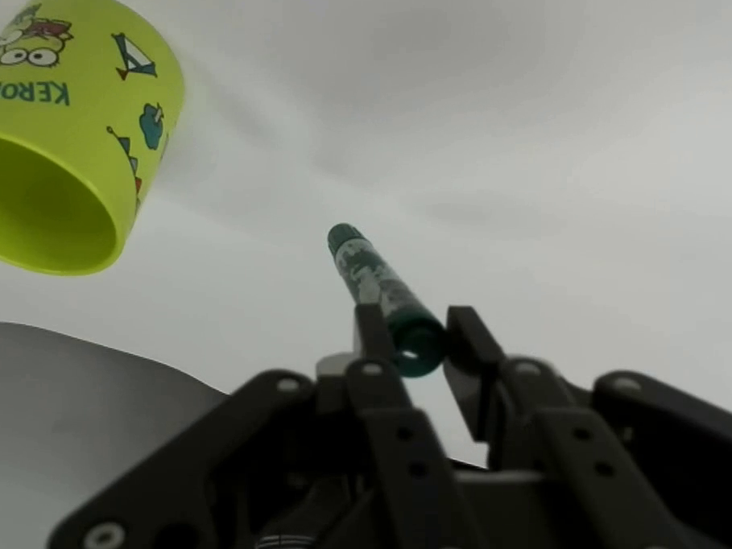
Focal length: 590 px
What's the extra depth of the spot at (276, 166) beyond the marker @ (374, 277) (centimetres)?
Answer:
12.3
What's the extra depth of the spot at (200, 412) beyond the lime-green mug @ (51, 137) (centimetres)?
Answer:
68.6
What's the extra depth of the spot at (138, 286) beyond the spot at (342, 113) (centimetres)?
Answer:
14.4
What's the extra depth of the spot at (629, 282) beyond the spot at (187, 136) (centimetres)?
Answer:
6.9
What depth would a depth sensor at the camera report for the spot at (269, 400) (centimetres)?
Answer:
11.3
